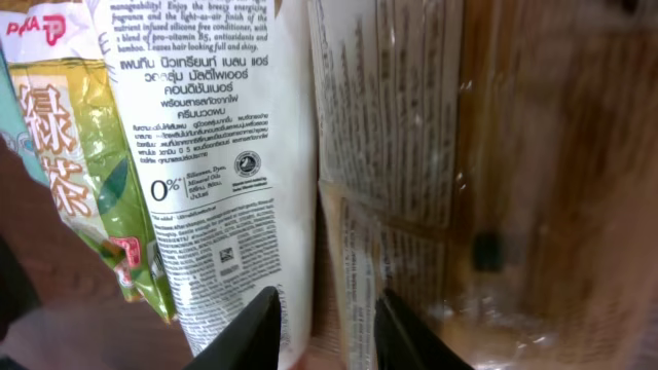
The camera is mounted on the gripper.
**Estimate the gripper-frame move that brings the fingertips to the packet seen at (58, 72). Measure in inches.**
3.3 inches to the left / 2.4 inches up / 1.4 inches forward.

